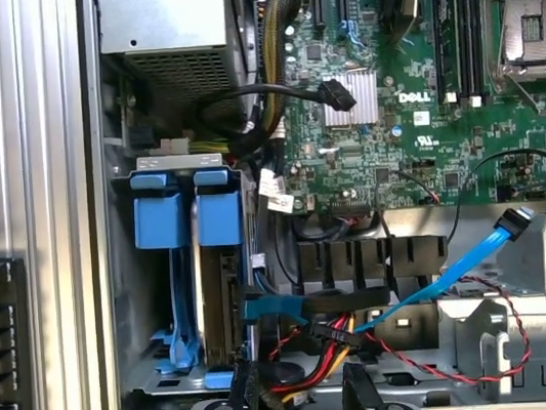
In this image, is the point at (162, 3) over 38 cm away from the camera?
No
i need the depth for the point at (119, 402)
Measure in centimeters. Digits only.
19.3
The point at (404, 295) and the point at (494, 397): which is further from the camera?
point at (404, 295)
For this image, determine the depth of the point at (35, 372). Measure in centimeters. Digits only.
35.9
What is the Euclidean distance between the point at (162, 3) and the point at (513, 117) in centimeters? Digits only.
29.8
Can you measure the point at (119, 402) to the point at (494, 397) in centimeters? Digits only.
18.9
